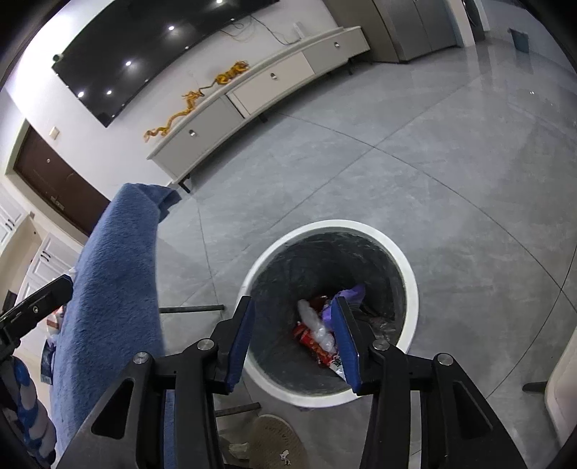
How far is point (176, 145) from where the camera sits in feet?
3.82

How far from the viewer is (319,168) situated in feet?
2.71

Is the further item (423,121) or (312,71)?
(312,71)

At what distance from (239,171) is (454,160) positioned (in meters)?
1.03

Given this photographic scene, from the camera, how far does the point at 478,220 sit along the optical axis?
42.2 cm

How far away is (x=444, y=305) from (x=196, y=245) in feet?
3.26

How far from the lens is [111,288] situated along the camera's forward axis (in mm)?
211

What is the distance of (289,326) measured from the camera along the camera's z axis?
0.39 metres

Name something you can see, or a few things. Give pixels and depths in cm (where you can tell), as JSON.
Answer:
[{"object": "brown door", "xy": [54, 180]}, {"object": "trash", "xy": [317, 335], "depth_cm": 35.2}, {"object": "blue cloth", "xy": [115, 281], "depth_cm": 22.4}, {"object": "bin", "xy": [407, 274], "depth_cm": 21.9}]

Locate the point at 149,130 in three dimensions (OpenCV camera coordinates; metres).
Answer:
(-1.057, -0.854, 1.221)

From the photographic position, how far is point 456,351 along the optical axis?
1.064ft

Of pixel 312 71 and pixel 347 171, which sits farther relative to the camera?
pixel 312 71

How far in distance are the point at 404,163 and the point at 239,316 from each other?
0.73m

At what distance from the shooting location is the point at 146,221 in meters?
0.37

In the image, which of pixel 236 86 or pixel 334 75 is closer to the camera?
pixel 236 86

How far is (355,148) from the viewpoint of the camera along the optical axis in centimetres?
79.4

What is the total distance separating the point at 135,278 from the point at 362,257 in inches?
13.24

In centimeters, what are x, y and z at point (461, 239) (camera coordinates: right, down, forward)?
(41.2, -1.7, 43.0)
